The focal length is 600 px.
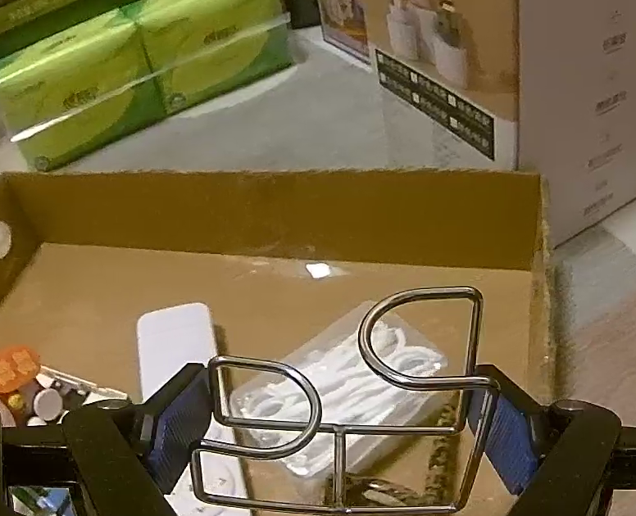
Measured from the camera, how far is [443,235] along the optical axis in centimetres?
30.5

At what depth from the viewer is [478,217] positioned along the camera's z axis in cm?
29.1

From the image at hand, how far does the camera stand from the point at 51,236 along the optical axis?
1.285ft

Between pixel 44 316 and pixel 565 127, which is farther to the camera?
pixel 44 316

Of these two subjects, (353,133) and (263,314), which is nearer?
(263,314)

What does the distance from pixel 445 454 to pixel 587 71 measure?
183 mm

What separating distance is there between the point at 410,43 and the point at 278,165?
15.3 cm

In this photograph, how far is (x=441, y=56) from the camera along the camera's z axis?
28.1 centimetres

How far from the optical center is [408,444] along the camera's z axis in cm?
24.4

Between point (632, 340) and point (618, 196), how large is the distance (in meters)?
0.098

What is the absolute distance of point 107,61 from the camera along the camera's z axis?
45.3 centimetres

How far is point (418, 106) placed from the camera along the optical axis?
324 mm

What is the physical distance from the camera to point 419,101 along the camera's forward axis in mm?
321

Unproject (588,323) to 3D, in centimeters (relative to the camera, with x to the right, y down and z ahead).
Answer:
(13.2, 3.3, 27.9)

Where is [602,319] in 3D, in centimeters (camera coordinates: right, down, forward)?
(14.0, 3.2, 27.9)

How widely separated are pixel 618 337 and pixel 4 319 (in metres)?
0.352
